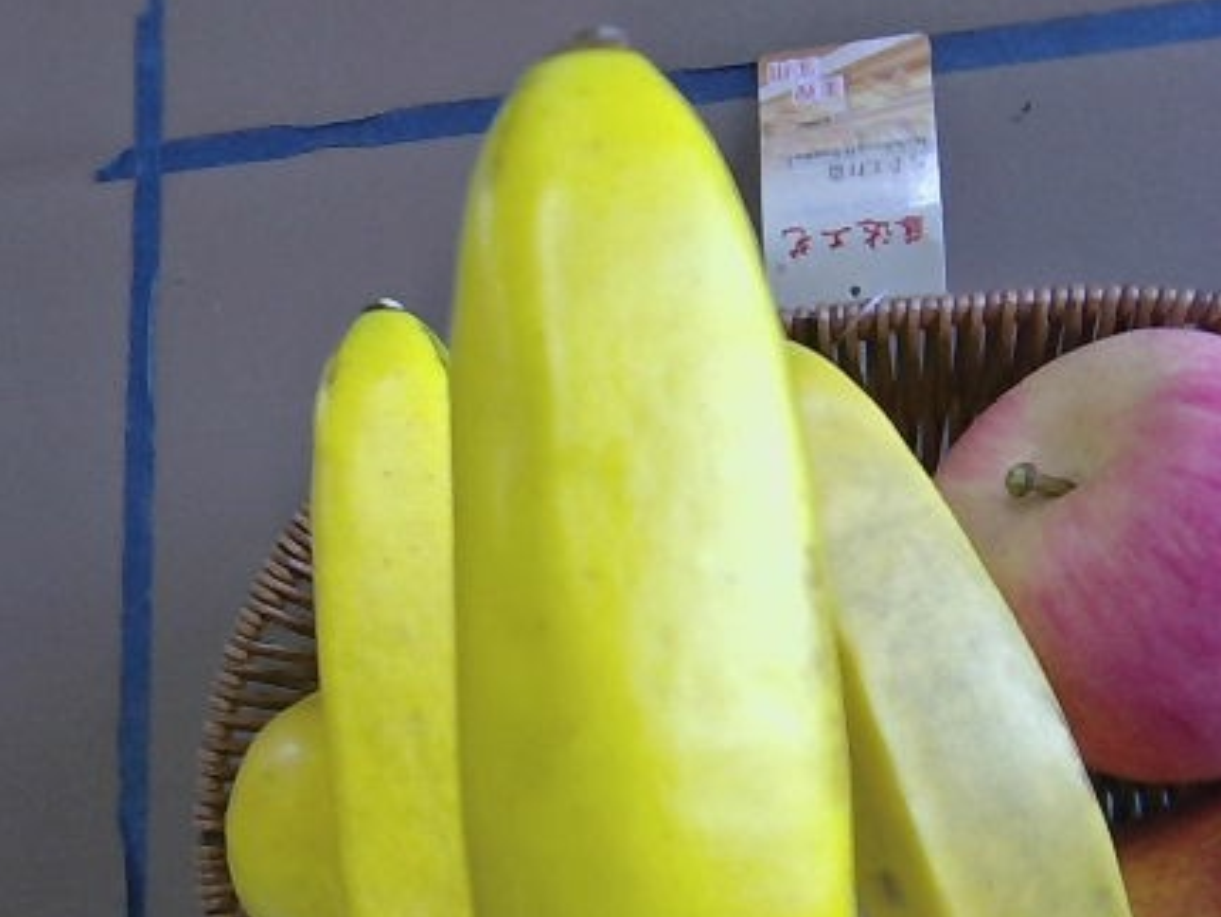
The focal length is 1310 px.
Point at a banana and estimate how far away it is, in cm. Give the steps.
Location: (651, 736)
Endpoints: (458, 644), (824, 626)
Span in the image = √((824 - 458)² + (644 - 626)²) = 366 px
Real span ≈ 2.9 cm
Depth = focal length · real span / span in the image = 1310 · 2.9 / 366 = 10.4 cm
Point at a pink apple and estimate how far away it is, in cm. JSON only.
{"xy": [1176, 512], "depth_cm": 22.0}
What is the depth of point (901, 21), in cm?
33.2
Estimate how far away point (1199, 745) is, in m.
0.23
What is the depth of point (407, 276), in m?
0.36
